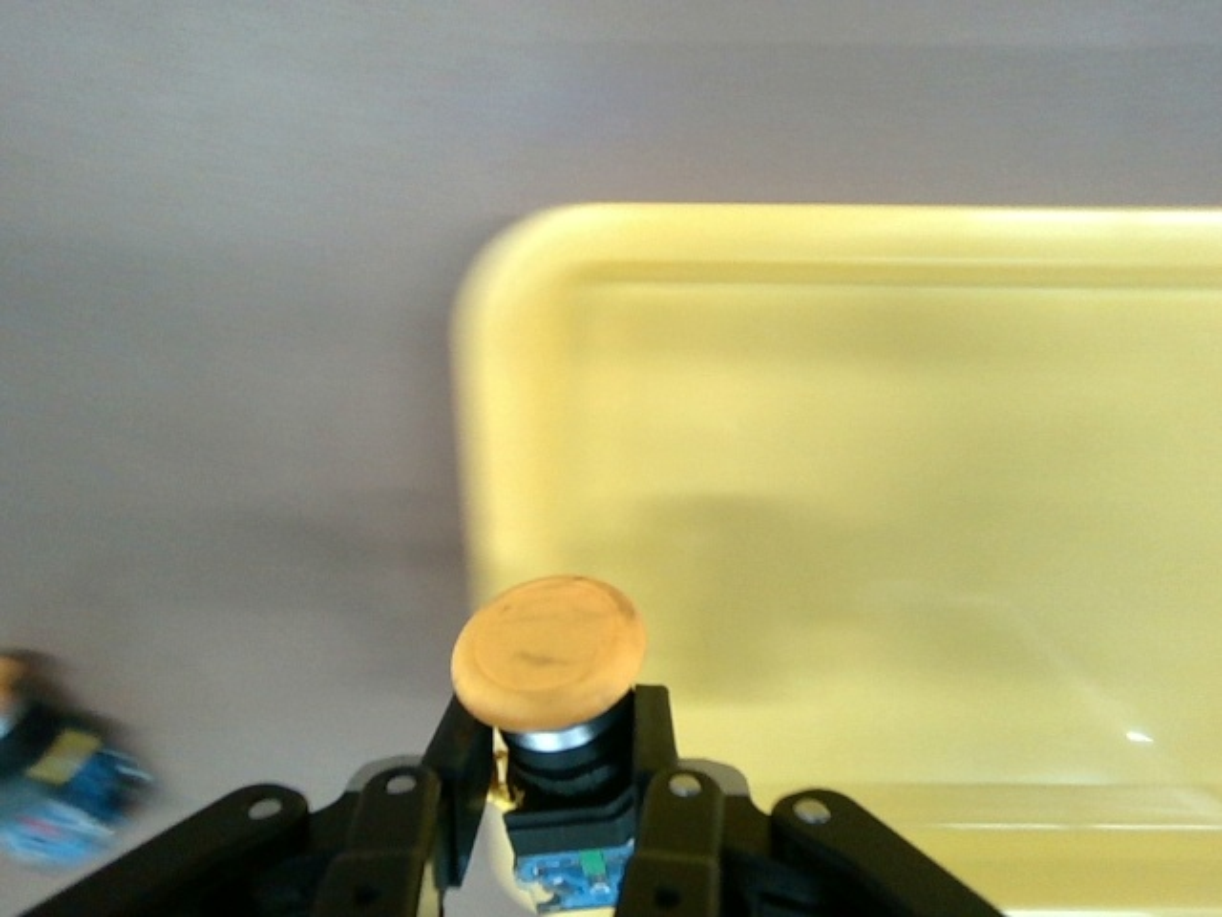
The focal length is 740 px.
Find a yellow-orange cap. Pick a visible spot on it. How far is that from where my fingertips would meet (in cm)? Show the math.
Where the fingertips would meet: at (567, 730), depth ~ 16.4 cm
Yellow-orange cap: at (548, 654), depth ~ 14.2 cm
Ahead = object depth - fingertip depth = 14.2 - 16.4 = -2.2 cm
Right of the fingertips ~ -0.2 cm
Down from the fingertips ~ -2.3 cm
Distance = sqrt(ahead**2 + right**2 + down**2) = sqrt((-2.2)**2 + (-0.2)**2 + (-2.3)**2) = 3.2 cm
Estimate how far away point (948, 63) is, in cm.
20.0
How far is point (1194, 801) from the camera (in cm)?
29.3
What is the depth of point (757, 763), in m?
0.287
